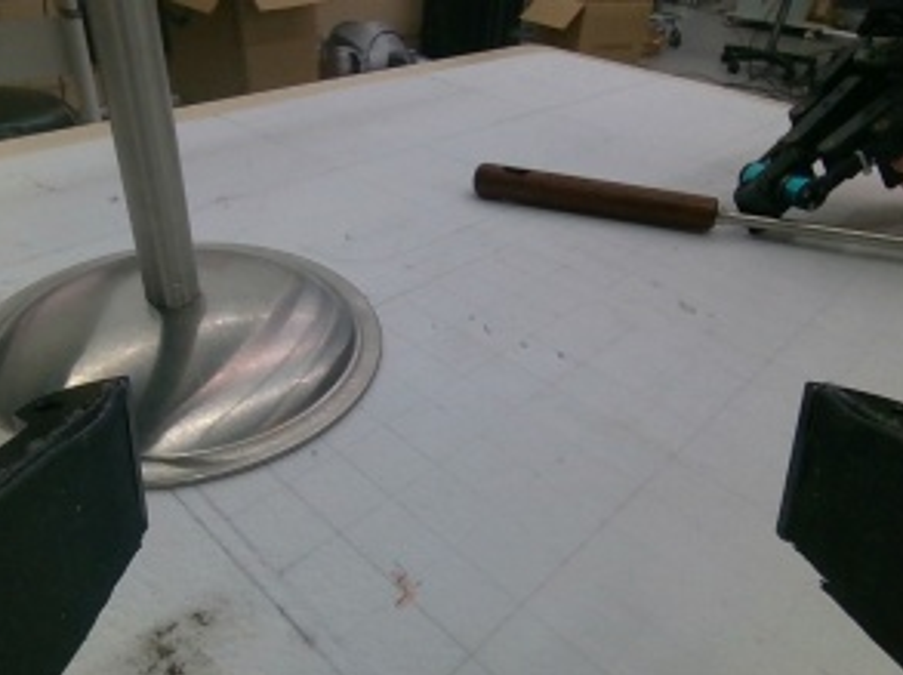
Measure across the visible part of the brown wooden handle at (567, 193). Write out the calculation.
Physical size ~ 13.2 cm
Edge pixels: (474, 179), (715, 216)
Size in the image = sqrt((715 - 474)**2 + (216 - 179)**2) = 244 px
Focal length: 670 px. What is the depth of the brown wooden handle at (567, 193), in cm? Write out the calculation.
Depth = focal length * physical size / size in the image = 670 * 13.2 / 244 = 36.2 cm
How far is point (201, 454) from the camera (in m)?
0.201
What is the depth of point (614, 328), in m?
0.282
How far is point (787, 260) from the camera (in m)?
0.352
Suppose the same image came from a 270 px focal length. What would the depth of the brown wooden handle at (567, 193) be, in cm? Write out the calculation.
Depth = focal length * physical size / size in the image = 270 * 13.2 / 244 = 14.6 cm
